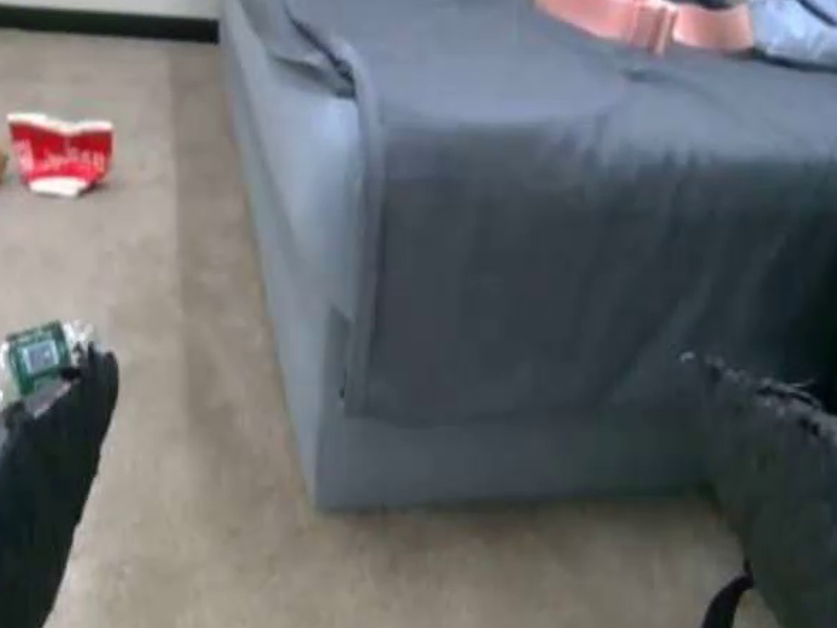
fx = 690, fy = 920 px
[request] how long is the thing, the red-and-white carton @ (60, 152)
Reply in plain English.
[reply] About 15.5 cm, I think.
[request] Find the depth of the red-and-white carton @ (60, 152). Reply in plain English.
[reply] It's about 111.7 cm away.
[request] From this vantage point, how far off is the bottle @ (3, 368)? Reply in plain English.
[reply] Roughly 71.2 cm.
